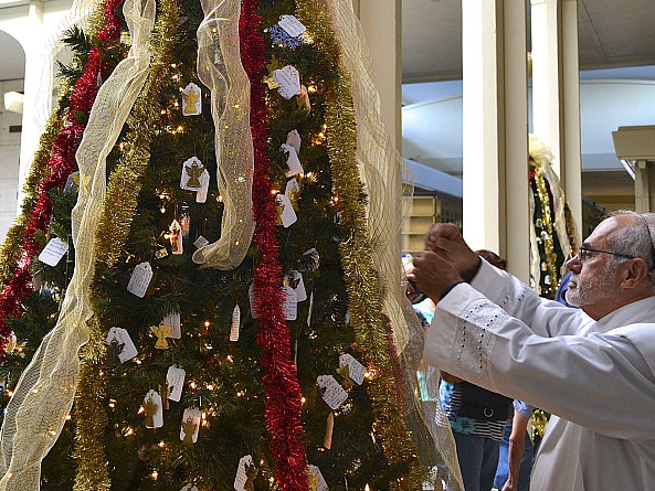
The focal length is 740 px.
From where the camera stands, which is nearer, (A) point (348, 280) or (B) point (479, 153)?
(A) point (348, 280)

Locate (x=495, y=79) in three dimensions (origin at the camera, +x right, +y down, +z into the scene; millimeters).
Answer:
(958, -946, 4220)

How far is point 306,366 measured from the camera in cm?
141

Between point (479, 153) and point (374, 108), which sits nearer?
point (374, 108)

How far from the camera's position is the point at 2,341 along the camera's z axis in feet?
4.58

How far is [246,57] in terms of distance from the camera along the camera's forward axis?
4.55 ft

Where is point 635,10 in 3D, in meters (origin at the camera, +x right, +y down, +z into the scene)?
(3.15, -2.40, 7.54)

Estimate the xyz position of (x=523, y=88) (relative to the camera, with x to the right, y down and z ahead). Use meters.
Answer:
(1.16, -0.93, 4.39)

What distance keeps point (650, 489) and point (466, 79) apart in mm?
3150

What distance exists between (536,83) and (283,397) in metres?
5.42

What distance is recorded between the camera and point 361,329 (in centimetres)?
143

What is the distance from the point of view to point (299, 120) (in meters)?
1.45

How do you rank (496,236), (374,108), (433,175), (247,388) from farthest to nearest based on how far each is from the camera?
(433,175)
(496,236)
(374,108)
(247,388)

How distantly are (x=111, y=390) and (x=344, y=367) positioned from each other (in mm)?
428

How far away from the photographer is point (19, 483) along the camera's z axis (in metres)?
1.16

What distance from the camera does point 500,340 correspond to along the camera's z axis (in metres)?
1.53

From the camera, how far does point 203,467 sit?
127 cm

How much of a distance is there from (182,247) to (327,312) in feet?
1.02

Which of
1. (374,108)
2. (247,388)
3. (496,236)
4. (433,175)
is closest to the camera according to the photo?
(247,388)

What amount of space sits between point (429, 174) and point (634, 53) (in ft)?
10.2

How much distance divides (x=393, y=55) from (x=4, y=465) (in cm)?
175

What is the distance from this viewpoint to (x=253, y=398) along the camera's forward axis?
133cm
